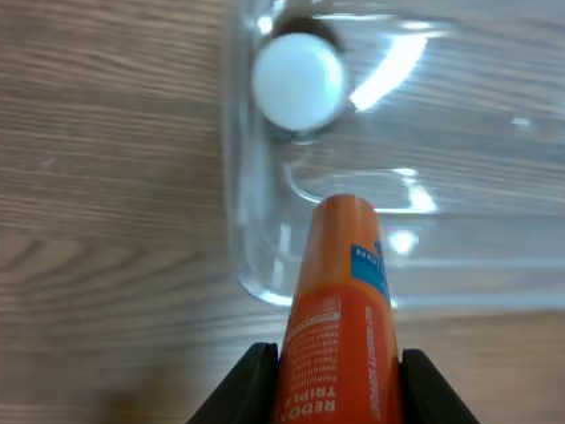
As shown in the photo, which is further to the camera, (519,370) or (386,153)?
(519,370)

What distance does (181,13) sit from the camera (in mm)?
237

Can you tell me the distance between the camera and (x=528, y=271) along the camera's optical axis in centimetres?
27.2

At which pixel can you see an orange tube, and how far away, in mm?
(340,306), 95 mm

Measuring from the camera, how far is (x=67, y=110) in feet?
0.83

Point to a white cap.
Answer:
(301,83)

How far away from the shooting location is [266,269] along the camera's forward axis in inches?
10.93

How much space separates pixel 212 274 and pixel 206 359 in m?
0.06

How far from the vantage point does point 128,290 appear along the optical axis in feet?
0.94

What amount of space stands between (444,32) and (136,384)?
0.30 meters

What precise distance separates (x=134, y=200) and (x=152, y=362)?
113 millimetres

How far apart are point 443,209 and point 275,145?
0.11 meters

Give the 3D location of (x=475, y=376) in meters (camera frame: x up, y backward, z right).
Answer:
(-0.120, -0.298, 0.140)

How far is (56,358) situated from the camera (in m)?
0.30

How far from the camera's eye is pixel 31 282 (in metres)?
0.28

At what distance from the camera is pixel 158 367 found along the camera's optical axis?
0.990 feet

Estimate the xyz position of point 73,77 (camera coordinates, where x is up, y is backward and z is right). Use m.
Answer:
(0.073, -0.248, -0.112)

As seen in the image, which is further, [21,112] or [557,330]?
[557,330]

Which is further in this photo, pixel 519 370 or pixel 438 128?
pixel 519 370
